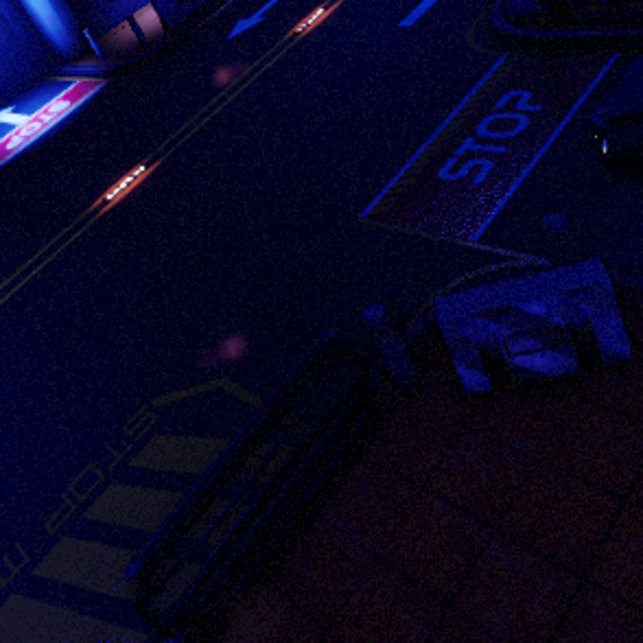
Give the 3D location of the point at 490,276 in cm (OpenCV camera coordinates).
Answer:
(181, -56, 806)

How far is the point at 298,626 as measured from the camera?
6.27 m

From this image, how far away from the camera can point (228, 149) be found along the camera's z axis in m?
12.9

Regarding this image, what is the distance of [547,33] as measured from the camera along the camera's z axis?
36.3 ft

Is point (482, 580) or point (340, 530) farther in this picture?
point (340, 530)

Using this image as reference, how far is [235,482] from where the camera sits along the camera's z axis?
7.70 metres

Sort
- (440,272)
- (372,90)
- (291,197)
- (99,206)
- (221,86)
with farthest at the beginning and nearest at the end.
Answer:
(221,86)
(99,206)
(372,90)
(291,197)
(440,272)

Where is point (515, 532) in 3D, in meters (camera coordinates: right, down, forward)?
(1.46, 1.57, 6.18)

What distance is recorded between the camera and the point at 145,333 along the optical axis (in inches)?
392

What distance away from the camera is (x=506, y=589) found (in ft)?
19.4

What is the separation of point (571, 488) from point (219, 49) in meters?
14.3

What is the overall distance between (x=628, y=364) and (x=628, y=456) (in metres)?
0.91

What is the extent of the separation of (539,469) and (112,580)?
4256 mm

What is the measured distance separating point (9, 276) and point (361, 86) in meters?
7.56

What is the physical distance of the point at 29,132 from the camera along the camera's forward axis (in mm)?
18225

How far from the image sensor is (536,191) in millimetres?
9013

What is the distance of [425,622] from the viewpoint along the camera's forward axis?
5.97m

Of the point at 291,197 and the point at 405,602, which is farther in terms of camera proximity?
the point at 291,197

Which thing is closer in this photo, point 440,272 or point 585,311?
point 585,311

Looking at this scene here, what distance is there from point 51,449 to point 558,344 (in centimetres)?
621

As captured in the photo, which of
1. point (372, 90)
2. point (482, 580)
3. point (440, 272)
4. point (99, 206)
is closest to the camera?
point (482, 580)

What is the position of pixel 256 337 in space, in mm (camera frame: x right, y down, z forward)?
(-864, 151, 9062)

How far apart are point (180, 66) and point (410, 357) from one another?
1263 cm
